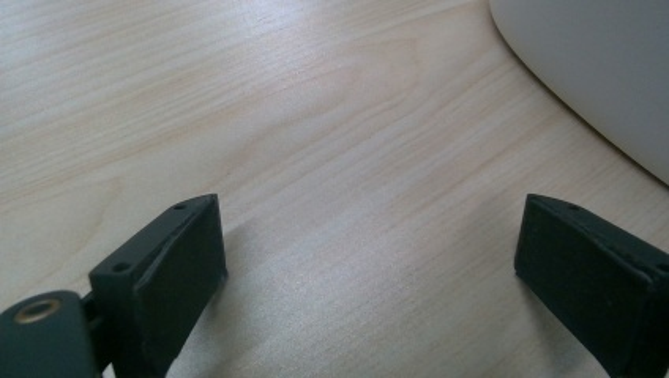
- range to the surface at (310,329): 9.5 cm
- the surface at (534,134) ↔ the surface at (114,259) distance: 13.5 cm
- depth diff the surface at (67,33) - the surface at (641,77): 4.4 cm
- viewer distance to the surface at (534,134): 12.7 cm
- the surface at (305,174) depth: 11.9 cm
